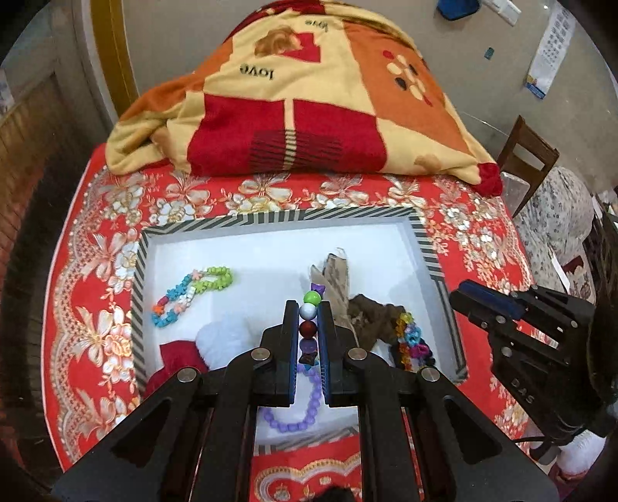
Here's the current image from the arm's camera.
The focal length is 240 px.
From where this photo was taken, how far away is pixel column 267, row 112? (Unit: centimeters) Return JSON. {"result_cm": 29.2}
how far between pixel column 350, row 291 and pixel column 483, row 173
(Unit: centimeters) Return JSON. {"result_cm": 39.5}
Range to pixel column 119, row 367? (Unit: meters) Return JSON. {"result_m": 0.175}
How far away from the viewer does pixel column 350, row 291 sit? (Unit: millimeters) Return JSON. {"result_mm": 255}
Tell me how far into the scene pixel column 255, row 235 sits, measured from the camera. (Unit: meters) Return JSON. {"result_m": 0.265}
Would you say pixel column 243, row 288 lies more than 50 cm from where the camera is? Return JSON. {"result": false}
